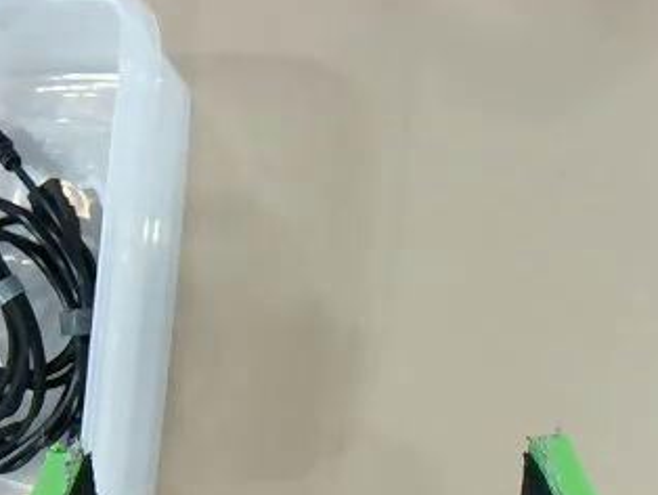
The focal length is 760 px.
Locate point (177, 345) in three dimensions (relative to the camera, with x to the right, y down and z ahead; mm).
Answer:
(-89, 57, 439)

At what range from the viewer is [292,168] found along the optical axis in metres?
0.434

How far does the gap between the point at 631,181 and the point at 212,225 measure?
9.44 inches

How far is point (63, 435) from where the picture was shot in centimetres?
41.7

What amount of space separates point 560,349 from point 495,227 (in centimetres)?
7.5

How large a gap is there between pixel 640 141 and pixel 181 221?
267 mm

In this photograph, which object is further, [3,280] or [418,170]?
[418,170]

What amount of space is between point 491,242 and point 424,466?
5.02 inches

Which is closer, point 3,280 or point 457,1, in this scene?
point 3,280

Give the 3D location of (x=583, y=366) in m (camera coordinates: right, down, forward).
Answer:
(0.137, 0.063, 0.388)

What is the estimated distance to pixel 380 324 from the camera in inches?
16.31

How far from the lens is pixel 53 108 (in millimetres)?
462

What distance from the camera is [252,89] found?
443mm

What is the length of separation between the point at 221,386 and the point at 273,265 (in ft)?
0.252

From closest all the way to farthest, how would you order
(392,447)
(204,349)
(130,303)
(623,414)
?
(130,303)
(623,414)
(392,447)
(204,349)

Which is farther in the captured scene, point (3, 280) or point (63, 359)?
point (63, 359)

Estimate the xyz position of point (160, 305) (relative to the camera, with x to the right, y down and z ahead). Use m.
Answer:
(-0.094, 0.032, 0.414)

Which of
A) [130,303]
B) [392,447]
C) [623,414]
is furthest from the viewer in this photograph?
[392,447]

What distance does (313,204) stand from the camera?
429 mm

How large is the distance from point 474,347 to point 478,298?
2.6 centimetres

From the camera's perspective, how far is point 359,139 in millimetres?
427

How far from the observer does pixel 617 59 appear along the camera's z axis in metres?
0.398

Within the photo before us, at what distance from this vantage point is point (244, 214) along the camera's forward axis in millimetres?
438
